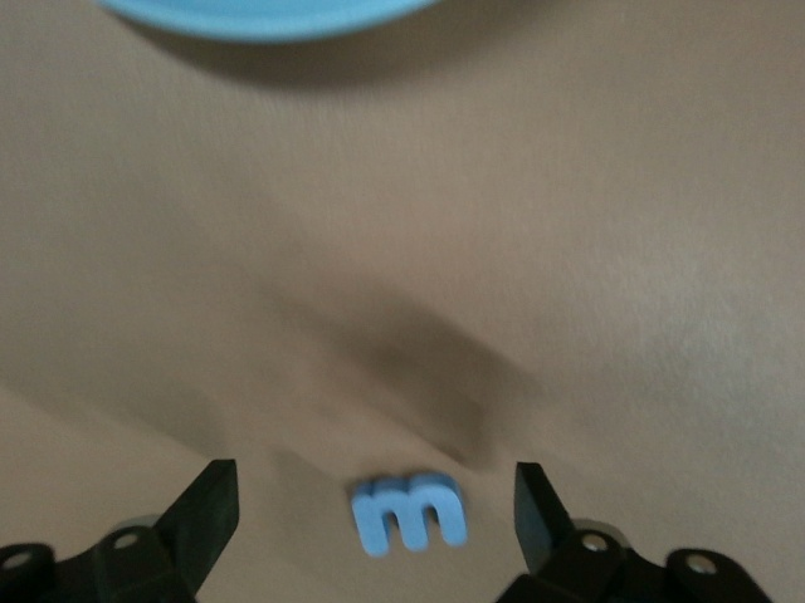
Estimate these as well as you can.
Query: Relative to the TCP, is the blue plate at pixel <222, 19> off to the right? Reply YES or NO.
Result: NO
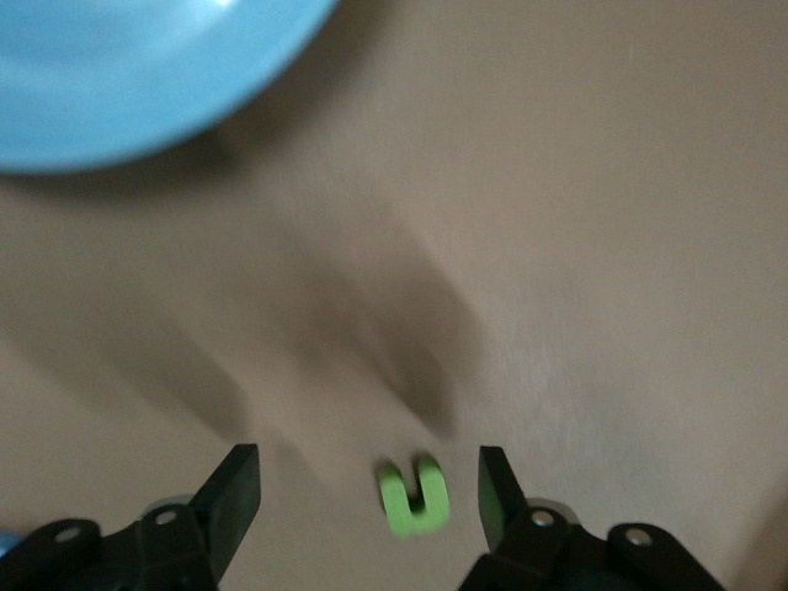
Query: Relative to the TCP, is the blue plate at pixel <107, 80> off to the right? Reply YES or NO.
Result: NO
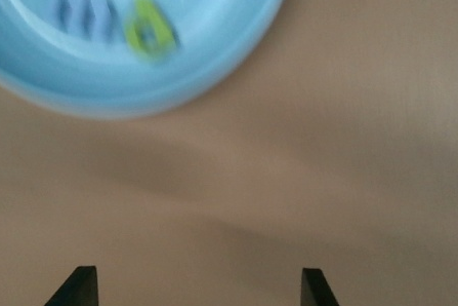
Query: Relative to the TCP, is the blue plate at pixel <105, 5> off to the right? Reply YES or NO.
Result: NO
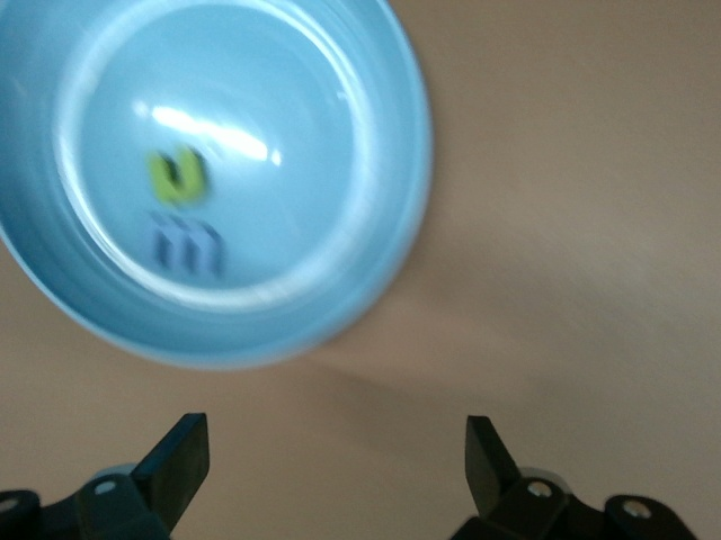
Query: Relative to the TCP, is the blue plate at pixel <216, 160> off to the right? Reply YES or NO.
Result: NO
